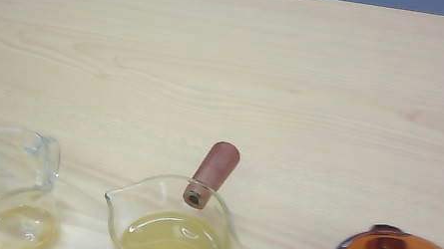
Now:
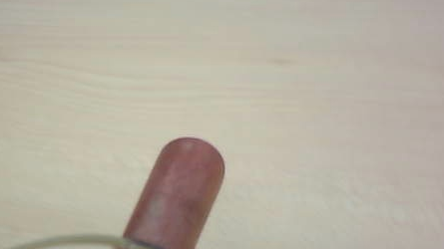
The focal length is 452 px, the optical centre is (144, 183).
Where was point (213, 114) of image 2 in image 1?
[241, 120]
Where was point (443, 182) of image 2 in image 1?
[355, 177]
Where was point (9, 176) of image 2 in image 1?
[124, 141]
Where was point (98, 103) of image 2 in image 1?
[175, 104]
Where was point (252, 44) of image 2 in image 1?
[279, 75]
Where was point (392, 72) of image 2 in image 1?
[360, 107]
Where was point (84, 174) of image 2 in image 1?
[163, 146]
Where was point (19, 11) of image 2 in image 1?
[130, 28]
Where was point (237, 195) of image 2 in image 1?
[243, 168]
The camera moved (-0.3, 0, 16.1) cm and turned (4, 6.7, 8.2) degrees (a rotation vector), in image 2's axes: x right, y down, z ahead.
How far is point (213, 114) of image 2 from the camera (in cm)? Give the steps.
Same point in image 1: (241, 120)
Lens distortion: small
Without the rotation = (241, 120) rotated by (-4, -6.7, -8.2) degrees = (179, 144)
Parallax in x = 179 − 213 = -34 px
Pixels from centre = 179 − 144 = 35 px
Depth = (focal length × move right − pixels from centre × move ahead) ÷ parallax = (452 × (-0.3) − 35 × 16.1) ÷ (-34) = (-135.6 − 563.5) ÷ (-34) = -699.1 ÷ (-34) = 20.6 cm
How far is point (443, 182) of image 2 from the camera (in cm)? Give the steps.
Same point in image 1: (355, 177)
Lens distortion: small
Without the rotation = (355, 177) rotated by (-4, -6.7, -8.2) degrees = (293, 183)
Parallax in x = 293 − 443 = -150 px
Pixels from centre = 293 − 144 = 149 px
Depth = (focal length × move right − pixels from centre × move ahead) ÷ parallax = (452 × (-0.3) − 149 × 16.1) ÷ (-150) = (-135.6 − 2398.9) ÷ (-150) = -2534.5 ÷ (-150) = 16.9 cm
